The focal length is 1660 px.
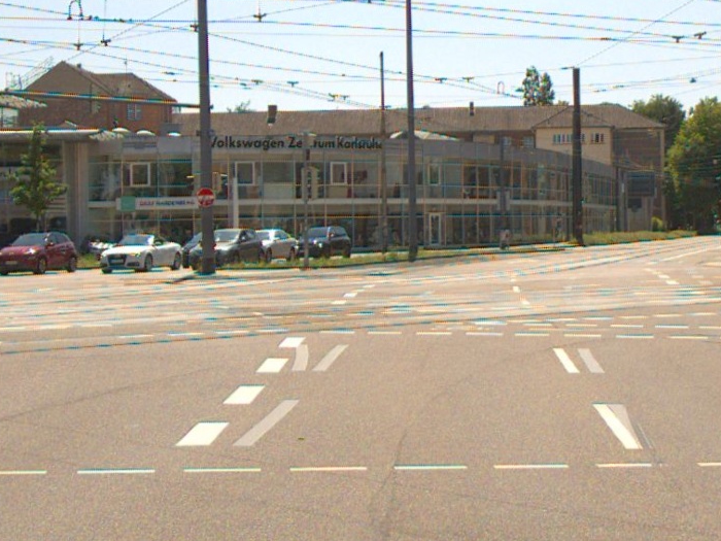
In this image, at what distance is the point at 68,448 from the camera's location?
1224 cm

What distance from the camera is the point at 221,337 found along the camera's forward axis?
74.6 ft

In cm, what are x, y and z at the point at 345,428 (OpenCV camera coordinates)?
(-11, 120, 1342)

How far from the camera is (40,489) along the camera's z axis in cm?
1034

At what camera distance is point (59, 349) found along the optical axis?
2093 centimetres

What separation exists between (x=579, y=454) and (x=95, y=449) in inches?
138

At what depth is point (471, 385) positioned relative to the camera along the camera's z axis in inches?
652

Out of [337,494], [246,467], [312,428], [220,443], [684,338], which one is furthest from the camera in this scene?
[684,338]

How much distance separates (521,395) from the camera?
1595cm

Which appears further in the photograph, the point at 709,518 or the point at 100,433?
the point at 100,433

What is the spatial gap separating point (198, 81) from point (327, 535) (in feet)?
155

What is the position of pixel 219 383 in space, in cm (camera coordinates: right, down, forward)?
(-142, 110, 1693)

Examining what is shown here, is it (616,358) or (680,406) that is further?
(616,358)

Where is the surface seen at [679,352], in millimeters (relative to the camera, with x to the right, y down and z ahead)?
(3894, 955, 20212)

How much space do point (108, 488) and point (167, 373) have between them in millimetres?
7623

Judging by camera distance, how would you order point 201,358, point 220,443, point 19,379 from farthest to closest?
1. point 201,358
2. point 19,379
3. point 220,443

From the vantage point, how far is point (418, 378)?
1743cm

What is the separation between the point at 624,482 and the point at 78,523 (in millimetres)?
3497

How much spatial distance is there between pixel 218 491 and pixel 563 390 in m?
6.74

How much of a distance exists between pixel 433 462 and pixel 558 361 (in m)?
8.05

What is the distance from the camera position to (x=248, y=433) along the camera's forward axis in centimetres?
1306

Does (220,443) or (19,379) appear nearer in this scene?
(220,443)

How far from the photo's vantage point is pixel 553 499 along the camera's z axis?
9.86 metres
